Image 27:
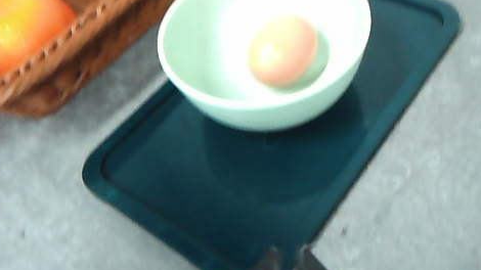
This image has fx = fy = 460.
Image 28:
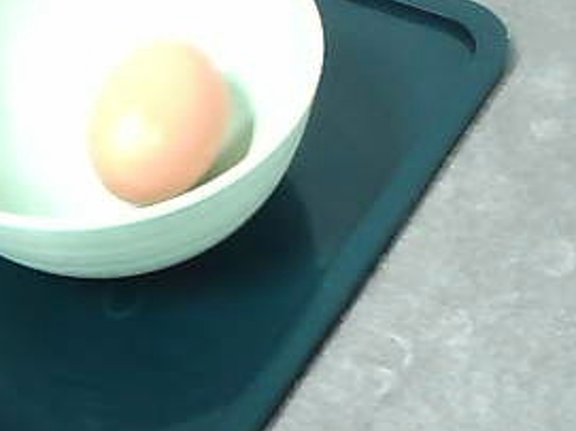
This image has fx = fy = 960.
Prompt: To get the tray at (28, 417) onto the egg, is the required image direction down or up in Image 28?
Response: Up

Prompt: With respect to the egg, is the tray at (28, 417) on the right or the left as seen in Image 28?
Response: Left

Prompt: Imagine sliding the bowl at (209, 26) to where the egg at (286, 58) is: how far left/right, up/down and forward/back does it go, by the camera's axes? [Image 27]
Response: Right by 54 mm, down by 28 mm and back by 27 mm

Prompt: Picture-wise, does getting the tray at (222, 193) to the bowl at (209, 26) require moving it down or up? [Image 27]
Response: Up

